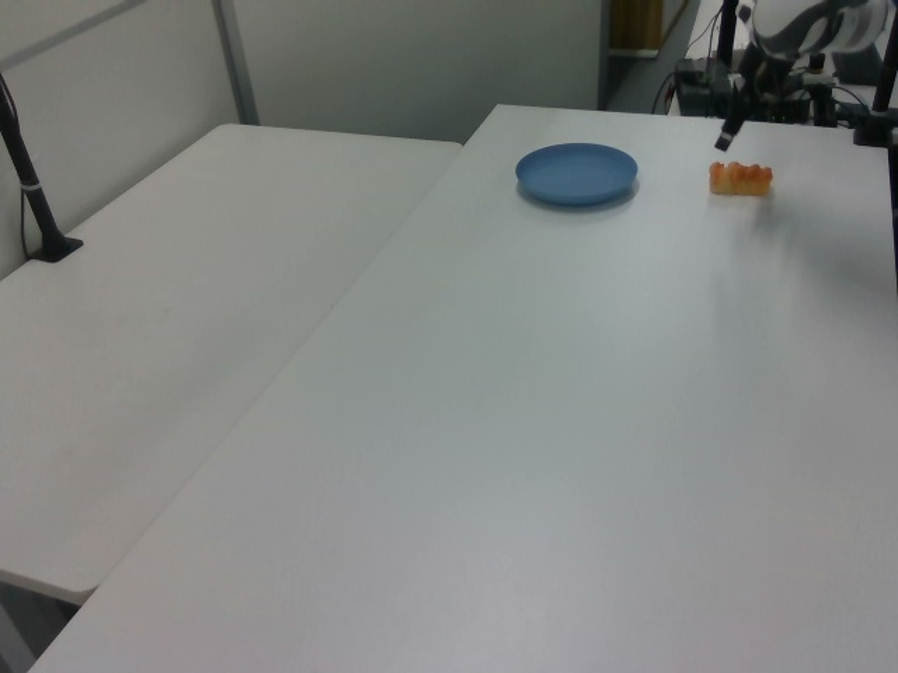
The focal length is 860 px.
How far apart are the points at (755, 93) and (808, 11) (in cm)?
24.3
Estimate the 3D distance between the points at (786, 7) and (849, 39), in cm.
11.2
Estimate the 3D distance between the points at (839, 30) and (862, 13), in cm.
3.7
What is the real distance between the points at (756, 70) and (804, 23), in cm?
20.8
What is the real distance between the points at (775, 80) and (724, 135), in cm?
11.0
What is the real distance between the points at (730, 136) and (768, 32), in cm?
24.8
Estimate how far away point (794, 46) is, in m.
1.130
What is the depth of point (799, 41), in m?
1.123
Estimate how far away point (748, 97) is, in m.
1.325
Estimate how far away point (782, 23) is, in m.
1.115
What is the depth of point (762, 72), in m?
1.299
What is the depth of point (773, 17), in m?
1.122
